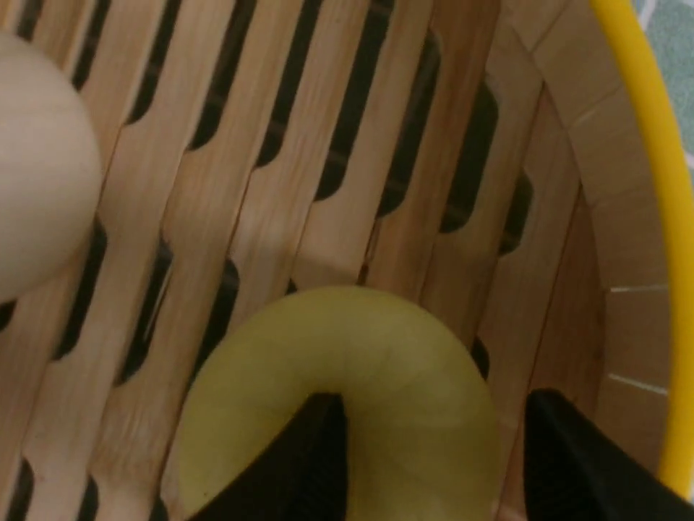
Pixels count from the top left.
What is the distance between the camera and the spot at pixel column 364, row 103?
~15.0 cm

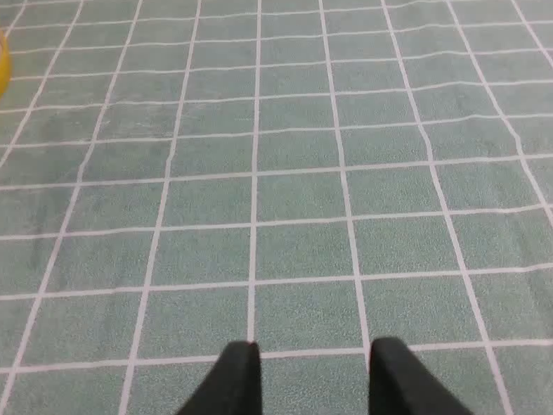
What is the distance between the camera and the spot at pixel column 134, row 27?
~50.2 cm

